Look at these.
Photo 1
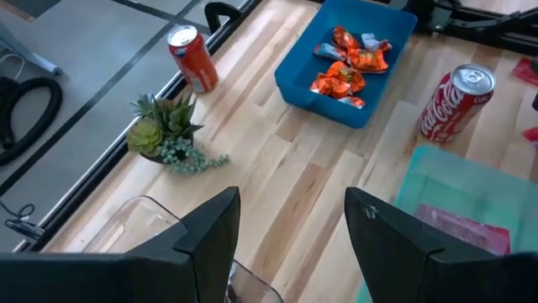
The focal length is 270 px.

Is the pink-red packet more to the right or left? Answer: right
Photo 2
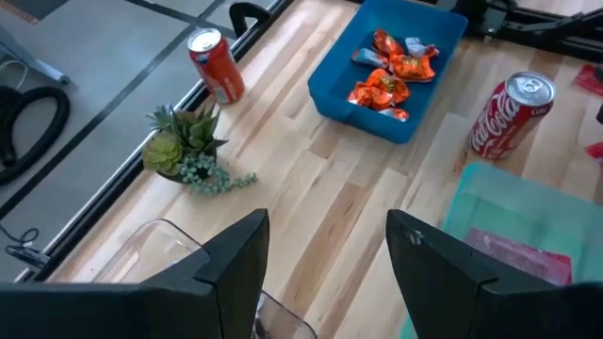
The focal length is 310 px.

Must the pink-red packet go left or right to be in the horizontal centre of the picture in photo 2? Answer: left
